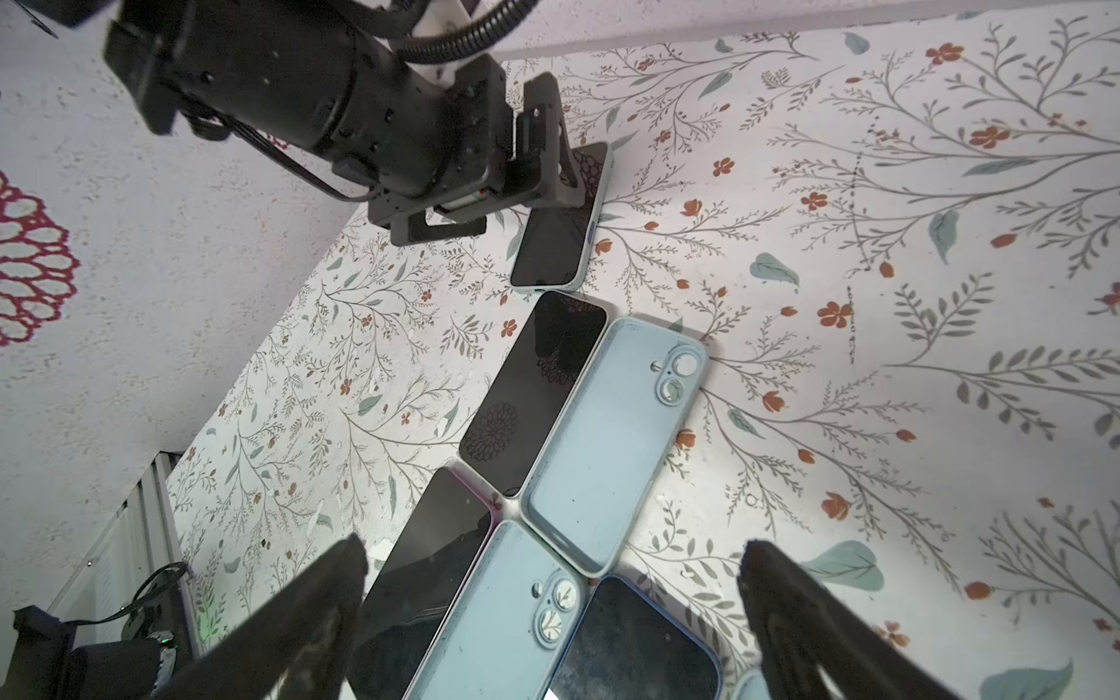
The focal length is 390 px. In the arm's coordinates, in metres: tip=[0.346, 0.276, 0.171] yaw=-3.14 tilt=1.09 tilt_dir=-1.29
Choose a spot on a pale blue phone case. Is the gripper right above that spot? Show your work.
Pale blue phone case: pixel (612, 436)
Going straight down, the gripper lands at: (686, 580)
Gap right in the picture ≈ -0.034 m
Gap up in the picture ≈ 0.080 m
Picture right, in the arm's axes = (cos(yaw), sin(yaw)) = (cos(-3.14), sin(-3.14)) = (-1.000, -0.002)
Picture up, in the arm's axes = (-sin(yaw), cos(yaw)) = (0.002, -1.000)
Move = gap right × picture right + gap up × picture up = -0.034 × (-1.000, -0.002) + 0.080 × (0.002, -1.000) = (0.034, -0.080) m
Goal = tip + move = (0.346, 0.276) + (0.034, -0.080) = (0.380, 0.196) m
Distance to move = √(0.034² + (-0.080)²) = 0.087 m
Lined up (within 0.02 m)? 0.087 ≥ 0.02, so no
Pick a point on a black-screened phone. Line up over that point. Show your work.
Black-screened phone: pixel (632, 657)
Going straight down, the gripper lands at: (686, 580)
Gap right in the picture ≈ -0.031 m
Gap up in the picture ≈ -0.031 m
Picture right, in the arm's axes = (cos(yaw), sin(yaw)) = (cos(-3.14), sin(-3.14)) = (-1.000, -0.002)
Picture up, in the arm's axes = (-sin(yaw), cos(yaw)) = (0.002, -1.000)
Move = gap right × picture right + gap up × picture up = -0.031 × (-1.000, -0.002) + (-0.031) × (0.002, -1.000) = (0.031, 0.031) m
Goal = tip + move = (0.346, 0.276) + (0.031, 0.031) = (0.377, 0.307) m
Distance to move = √(0.031² + 0.031²) = 0.044 m
Already lined up (within 0.02 m)? 0.044 ≥ 0.02, so no
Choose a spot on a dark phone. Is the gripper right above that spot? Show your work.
Dark phone: pixel (522, 402)
Going straight down, the gripper lands at: (686, 580)
Gap right in the picture ≈ -0.102 m
Gap up in the picture ≈ 0.114 m
Picture right, in the arm's axes = (cos(yaw), sin(yaw)) = (cos(-3.14), sin(-3.14)) = (-1.000, -0.002)
Picture up, in the arm's axes = (-sin(yaw), cos(yaw)) = (0.002, -1.000)
Move = gap right × picture right + gap up × picture up = -0.102 × (-1.000, -0.002) + 0.114 × (0.002, -1.000) = (0.102, -0.114) m
Goal = tip + move = (0.346, 0.276) + (0.102, -0.114) = (0.448, 0.162) m
Distance to move = √(0.102² + (-0.114)²) = 0.153 m
Lined up (within 0.02 m)? 0.153 ≥ 0.02, so no
